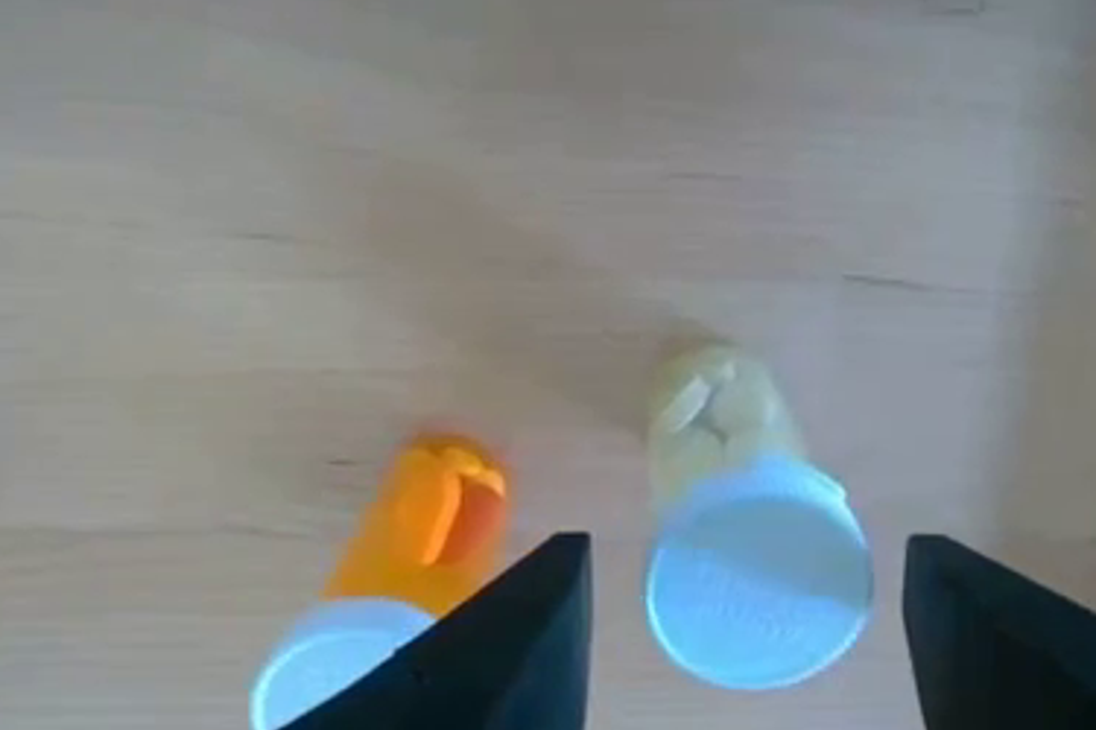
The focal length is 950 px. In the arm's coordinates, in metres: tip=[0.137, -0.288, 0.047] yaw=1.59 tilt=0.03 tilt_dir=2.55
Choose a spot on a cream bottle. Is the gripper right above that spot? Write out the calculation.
Cream bottle: pixel (749, 544)
Spot straight below the gripper: (754, 575)
Gap right in the picture ≈ -0.002 m
Gap up in the picture ≈ 0.008 m
Picture right, in the arm's axes = (cos(yaw), sin(yaw)) = (cos(1.59), sin(1.59)) = (-0.019, 1.000)
Picture up, in the arm's axes = (-sin(yaw), cos(yaw)) = (-1.000, -0.019)
Move = gap right × picture right + gap up × picture up = -0.002 × (-0.019, 1.000) + 0.008 × (-1.000, -0.019) = (-0.008, -0.002) m
New position = tip + move = (0.137, -0.288) + (-0.008, -0.002) = (0.129, -0.290) m
Distance to move = √((-0.008)² + (-0.002)²) = 0.008 m
Lined up (within 0.02 m)? 0.008 < 0.02, so yes
